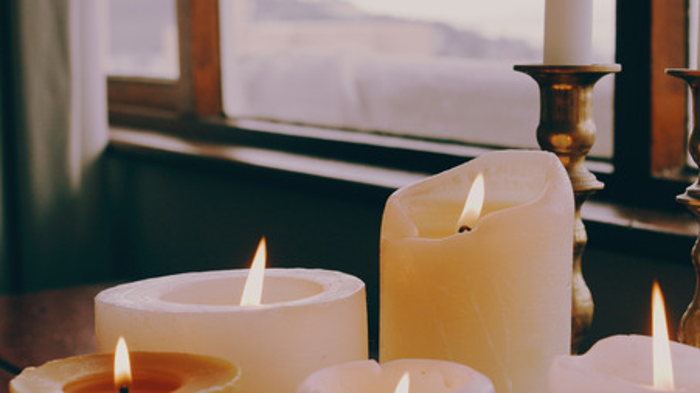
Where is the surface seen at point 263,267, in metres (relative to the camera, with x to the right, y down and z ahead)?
(-0.04, 0.03, 0.43)

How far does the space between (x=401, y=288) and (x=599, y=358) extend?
85 mm

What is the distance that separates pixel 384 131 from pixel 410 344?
136cm

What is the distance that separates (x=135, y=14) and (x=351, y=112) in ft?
2.95

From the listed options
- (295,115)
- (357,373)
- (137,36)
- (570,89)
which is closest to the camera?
(357,373)

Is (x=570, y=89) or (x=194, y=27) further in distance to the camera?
(x=194, y=27)

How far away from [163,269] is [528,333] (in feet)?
5.68

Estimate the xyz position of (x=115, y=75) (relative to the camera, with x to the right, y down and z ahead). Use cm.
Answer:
(-60, -31, 261)

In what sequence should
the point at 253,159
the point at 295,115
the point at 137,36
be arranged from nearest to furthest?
1. the point at 253,159
2. the point at 295,115
3. the point at 137,36

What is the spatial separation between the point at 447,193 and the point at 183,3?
1777mm

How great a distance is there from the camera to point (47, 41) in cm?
198

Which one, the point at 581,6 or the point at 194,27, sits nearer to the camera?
the point at 581,6

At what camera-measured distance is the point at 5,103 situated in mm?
1996

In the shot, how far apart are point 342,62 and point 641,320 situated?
1.12 meters

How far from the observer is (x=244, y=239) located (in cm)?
178

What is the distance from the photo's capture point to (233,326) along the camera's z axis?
14.3 inches

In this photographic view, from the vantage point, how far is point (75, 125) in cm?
203

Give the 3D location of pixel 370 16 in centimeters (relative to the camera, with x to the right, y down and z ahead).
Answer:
(4, -34, 198)

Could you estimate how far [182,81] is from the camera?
85.4 inches

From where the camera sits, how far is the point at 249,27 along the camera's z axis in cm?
227

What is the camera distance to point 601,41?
145 cm

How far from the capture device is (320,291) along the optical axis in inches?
16.6
